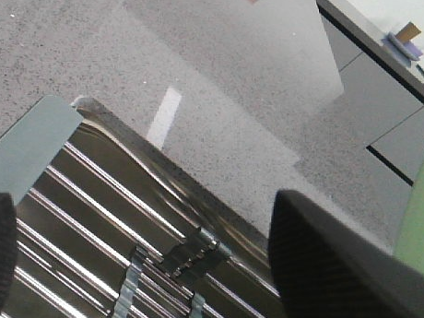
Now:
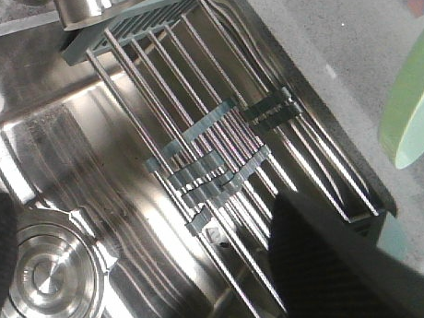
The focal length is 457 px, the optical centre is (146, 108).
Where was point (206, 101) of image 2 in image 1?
[111, 273]
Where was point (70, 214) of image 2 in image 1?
out of view
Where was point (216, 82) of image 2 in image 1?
[115, 240]
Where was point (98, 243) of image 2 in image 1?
out of view
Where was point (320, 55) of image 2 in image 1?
[221, 150]
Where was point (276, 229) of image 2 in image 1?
on the gripper
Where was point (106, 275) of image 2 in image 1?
out of view
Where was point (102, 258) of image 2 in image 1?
out of view
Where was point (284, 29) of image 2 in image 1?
[176, 139]
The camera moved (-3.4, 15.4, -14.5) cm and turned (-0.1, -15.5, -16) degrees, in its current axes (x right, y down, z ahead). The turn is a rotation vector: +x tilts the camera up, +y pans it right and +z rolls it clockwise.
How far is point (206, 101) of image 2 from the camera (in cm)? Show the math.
Same point in image 1: (111, 273)
Lens distortion: small
With the camera's turn undone = (111, 273) rotated by (0.1, 15.5, 16) degrees = (189, 274)
Disparity in y = 274 - 101 = 173 px
Pixels from centre = 274 - 108 = 166 px
Depth = (focal length * move down - pixels from centre * move ahead) / disparity = (457 * 15.4 - 166 * (-14.5)) / 173 = (7037.8 - (-2407)) / 173 = 9444.8 / 173 = 54.6 cm
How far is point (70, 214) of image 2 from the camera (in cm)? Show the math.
Same point in image 1: out of view, so can't triangulate
Depth by eye ~ 49.9 cm
